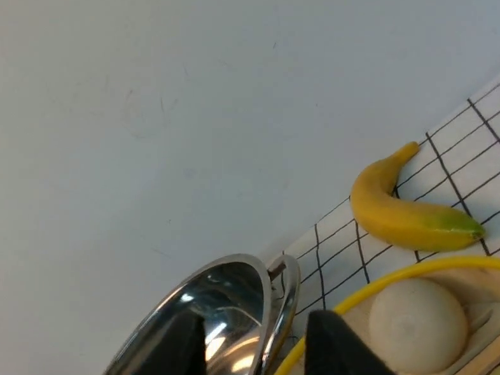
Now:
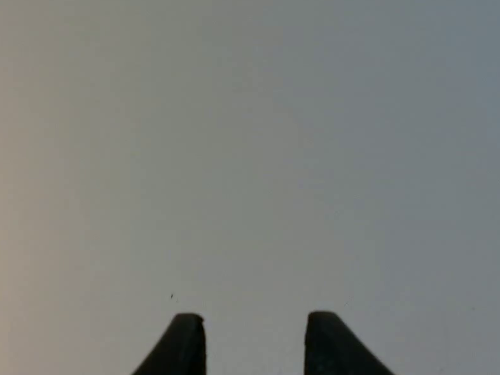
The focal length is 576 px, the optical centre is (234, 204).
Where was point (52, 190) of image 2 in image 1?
out of view
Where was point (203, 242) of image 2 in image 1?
out of view
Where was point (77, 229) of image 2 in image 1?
out of view
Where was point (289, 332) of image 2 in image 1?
[106, 36]
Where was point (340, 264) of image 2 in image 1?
out of view
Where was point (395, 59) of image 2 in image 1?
out of view
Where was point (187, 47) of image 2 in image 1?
out of view
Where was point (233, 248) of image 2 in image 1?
out of view
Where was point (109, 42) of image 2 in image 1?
out of view
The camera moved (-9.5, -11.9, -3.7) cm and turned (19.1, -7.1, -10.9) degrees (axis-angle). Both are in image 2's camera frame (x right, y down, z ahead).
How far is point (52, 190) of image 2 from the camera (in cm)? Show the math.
In image 1: out of view, so can't triangulate
Estimated depth ≈ 62.5 cm
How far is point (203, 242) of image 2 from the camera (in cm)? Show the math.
In image 1: out of view, so can't triangulate
Estimated depth ≈ 61.1 cm
